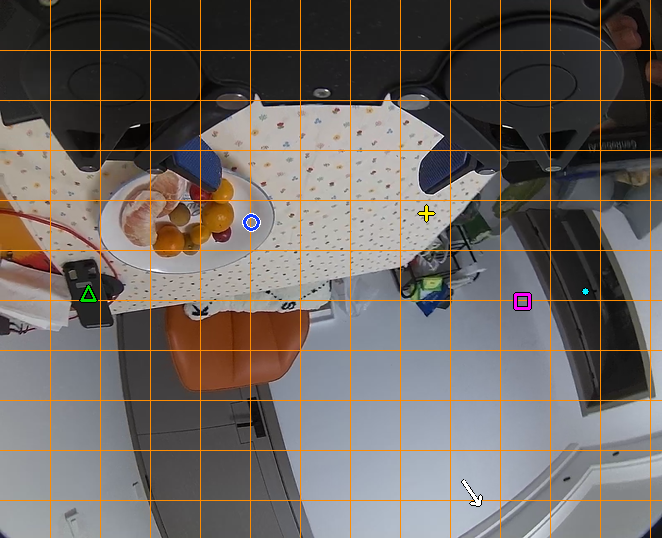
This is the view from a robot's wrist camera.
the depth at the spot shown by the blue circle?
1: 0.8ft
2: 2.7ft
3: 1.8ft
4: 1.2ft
4
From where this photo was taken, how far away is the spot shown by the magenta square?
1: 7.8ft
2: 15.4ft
1
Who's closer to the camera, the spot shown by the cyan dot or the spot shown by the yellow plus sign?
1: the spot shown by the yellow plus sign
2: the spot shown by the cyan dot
1
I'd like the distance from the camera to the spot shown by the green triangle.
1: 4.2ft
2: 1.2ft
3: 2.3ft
2
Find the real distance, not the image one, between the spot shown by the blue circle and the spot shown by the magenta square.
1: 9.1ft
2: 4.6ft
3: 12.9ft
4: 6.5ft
1
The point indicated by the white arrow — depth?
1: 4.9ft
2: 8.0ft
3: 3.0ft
1
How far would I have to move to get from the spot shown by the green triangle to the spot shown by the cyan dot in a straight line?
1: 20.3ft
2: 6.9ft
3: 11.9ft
3
